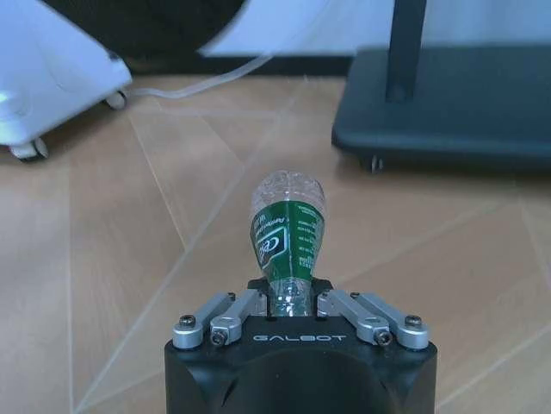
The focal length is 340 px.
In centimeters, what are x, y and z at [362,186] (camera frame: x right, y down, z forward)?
(13.3, -3.2, 49.1)

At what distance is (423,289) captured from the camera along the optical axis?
347mm

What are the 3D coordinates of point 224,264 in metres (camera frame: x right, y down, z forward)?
(-0.056, 0.066, 0.403)

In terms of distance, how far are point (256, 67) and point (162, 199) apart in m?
0.53

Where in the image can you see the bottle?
[287,233]

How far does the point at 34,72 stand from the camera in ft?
1.92

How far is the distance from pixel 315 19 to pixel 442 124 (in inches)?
19.55

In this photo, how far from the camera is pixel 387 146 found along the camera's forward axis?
0.42 metres

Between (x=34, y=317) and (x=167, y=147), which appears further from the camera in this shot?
(x=167, y=147)

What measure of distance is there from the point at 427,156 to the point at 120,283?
1.324ft

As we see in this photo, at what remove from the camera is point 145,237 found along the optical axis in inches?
17.80

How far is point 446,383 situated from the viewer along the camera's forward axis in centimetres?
27.7

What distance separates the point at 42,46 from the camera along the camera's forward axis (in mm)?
595

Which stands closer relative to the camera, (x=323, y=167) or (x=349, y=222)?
(x=349, y=222)

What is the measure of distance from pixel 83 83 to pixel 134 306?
538 mm

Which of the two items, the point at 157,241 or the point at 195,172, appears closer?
the point at 157,241

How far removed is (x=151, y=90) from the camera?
0.91 m

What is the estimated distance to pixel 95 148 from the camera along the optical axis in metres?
0.67
